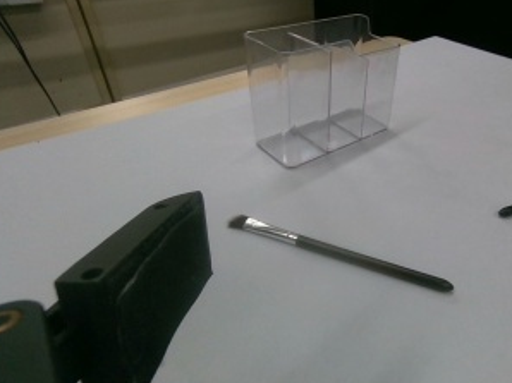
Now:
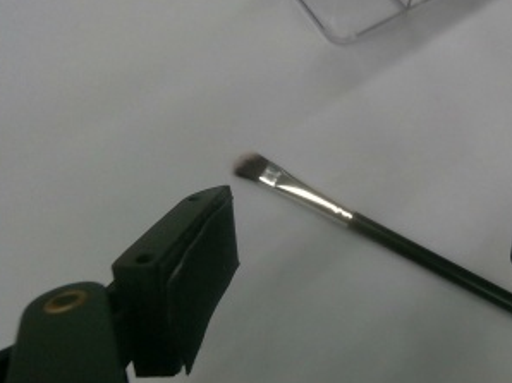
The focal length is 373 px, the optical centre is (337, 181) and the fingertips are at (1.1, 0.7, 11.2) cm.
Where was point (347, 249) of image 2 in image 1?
[296, 255]
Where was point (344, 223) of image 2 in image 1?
[293, 241]
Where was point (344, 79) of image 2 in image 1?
[293, 183]
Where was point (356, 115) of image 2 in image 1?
[300, 197]
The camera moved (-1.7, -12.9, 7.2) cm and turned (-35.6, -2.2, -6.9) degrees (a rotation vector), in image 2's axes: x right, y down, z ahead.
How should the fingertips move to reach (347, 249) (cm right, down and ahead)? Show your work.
In image 1: (296, 255)
Lens distortion: small
Without the rotation = (296, 255) rotated by (35.6, 2.2, 6.9) degrees = (314, 7)
Parallax in y = 7 - 249 = -242 px
Pixels from centre = 7 - 181 = -174 px
Depth = (focal length × move down - pixels from centre × move ahead) / parallax = (373 × (-12.9) - (-174) × 7.2) / (-242) = (-4811.7 - (-1252.8)) / (-242) = -3558.9 / (-242) = 14.7 cm
Right of the camera = (x - centre x) × depth / focal length = (347 - 337) × 14.7 / 373 = 0.4 cm
Down from the camera = (y - centre y) × depth / focal length = (249 - 181) × 14.7 / 373 = 2.7 cm
Offset = (right, down, depth) - fingertips = (0.4, 2.7, 14.7) - (1.1, 0.7, 11.2) = (-0.7, 2.0, 3.5) cm
Is that point where the fingertips would close? no
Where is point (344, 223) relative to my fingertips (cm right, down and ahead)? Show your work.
In image 1: (293, 241)
Lens distortion: small
Without the rotation = (293, 241) rotated by (35.6, 2.2, 6.9) degrees = (312, -10)
Parallax in y = -10 - 223 = -233 px
Pixels from centre = -10 - 181 = -191 px
Depth = (focal length × move down - pixels from centre × move ahead) / parallax = (373 × (-12.9) - (-191) × 7.2) / (-233) = (-4811.7 - (-1375.2)) / (-233) = -3436.5 / (-233) = 14.7 cm
Right of the camera = (x - centre x) × depth / focal length = (344 - 337) × 14.7 / 373 = 0.3 cm
Down from the camera = (y - centre y) × depth / focal length = (223 - 181) × 14.7 / 373 = 1.7 cm
Offset = (right, down, depth) - fingertips = (0.3, 1.7, 14.7) - (1.1, 0.7, 11.2) = (-0.8, 1.0, 3.5) cm
Is that point where the fingertips would close? no
